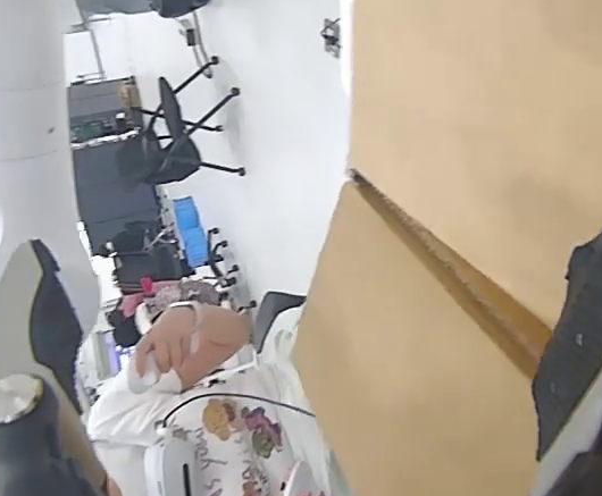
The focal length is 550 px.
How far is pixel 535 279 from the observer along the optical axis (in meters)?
0.15

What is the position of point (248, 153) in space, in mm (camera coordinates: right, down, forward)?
(-339, -555, 3179)

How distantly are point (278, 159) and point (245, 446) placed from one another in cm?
193.7

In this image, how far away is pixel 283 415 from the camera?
3.210ft

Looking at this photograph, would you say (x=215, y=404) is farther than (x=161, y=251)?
No

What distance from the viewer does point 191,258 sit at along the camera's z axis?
15.451 ft

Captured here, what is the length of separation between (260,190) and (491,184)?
3022 mm

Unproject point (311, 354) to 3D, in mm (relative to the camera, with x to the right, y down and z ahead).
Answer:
(3, 53, 277)

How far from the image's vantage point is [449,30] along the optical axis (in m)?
0.15

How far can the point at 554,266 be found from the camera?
0.463 ft

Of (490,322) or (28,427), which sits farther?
(490,322)

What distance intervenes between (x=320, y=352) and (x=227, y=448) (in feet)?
2.41

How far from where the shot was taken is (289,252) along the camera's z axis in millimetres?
2910

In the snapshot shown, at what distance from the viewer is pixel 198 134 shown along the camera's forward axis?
3865mm

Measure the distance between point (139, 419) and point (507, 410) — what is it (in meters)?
0.91

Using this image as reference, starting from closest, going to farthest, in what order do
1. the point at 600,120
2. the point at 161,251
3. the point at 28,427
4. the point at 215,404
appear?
the point at 28,427 < the point at 600,120 < the point at 215,404 < the point at 161,251

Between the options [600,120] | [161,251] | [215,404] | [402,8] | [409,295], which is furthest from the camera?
[161,251]

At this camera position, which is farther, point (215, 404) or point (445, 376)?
point (215, 404)

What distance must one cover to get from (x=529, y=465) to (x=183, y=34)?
3.85 meters

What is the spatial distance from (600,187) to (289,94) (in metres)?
2.33

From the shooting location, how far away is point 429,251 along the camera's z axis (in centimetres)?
18.9

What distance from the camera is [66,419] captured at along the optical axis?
8.3 centimetres

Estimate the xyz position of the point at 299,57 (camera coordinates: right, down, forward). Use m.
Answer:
(-0.028, -0.773, 2.151)
